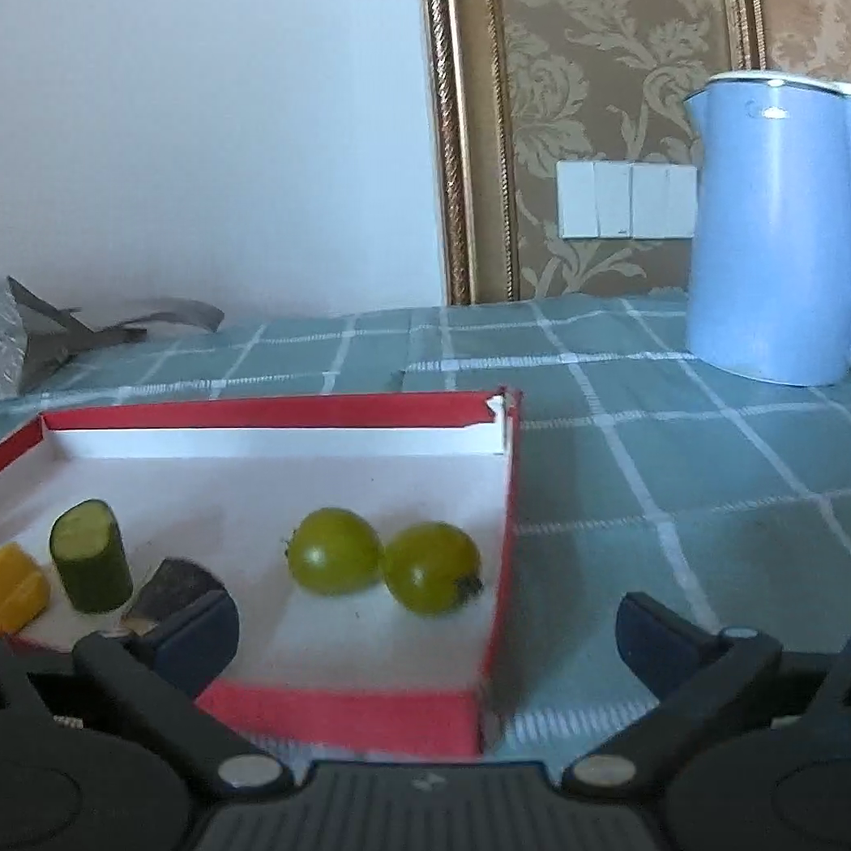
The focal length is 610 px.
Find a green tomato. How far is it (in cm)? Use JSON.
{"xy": [434, 560], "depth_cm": 20.8}
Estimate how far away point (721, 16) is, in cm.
52.0
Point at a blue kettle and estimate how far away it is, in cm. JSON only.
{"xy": [784, 289], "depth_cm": 37.2}
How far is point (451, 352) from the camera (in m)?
0.48
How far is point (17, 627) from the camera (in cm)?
21.1
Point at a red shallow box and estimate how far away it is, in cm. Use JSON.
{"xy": [212, 483], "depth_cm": 31.9}
